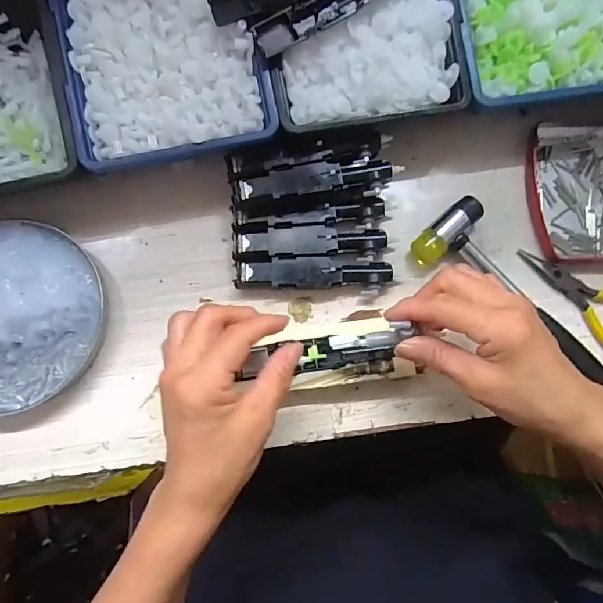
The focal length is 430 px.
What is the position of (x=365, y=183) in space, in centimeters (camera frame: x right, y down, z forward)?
(4.8, -9.0, 33.1)

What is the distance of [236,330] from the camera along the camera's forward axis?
23.9 cm

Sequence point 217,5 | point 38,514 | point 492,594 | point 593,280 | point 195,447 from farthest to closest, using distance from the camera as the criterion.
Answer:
point 38,514 > point 593,280 > point 217,5 > point 492,594 > point 195,447

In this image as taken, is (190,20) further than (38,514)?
No

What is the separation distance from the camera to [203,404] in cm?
22.1

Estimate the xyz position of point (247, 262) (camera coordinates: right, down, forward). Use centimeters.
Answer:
(-4.1, -3.0, 33.4)

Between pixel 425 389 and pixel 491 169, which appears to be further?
pixel 491 169

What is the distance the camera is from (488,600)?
0.267 m

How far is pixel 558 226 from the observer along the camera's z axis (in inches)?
14.22

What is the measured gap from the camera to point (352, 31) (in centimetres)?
31.3

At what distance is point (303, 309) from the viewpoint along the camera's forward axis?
1.130 feet

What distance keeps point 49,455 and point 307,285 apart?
226 millimetres

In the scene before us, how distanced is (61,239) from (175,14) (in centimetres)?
18.7

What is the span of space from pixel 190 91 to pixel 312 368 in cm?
22.1

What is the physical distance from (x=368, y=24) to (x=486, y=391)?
269mm

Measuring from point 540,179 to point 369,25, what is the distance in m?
0.190

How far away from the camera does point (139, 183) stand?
36.9 centimetres

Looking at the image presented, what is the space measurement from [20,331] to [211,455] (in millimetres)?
203

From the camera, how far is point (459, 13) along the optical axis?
32.3 cm

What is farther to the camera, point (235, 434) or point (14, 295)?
point (14, 295)

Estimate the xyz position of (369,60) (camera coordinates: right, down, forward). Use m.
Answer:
(0.050, -0.177, 0.318)

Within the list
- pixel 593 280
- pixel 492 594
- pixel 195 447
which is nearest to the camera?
pixel 195 447

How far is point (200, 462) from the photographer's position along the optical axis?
0.741ft
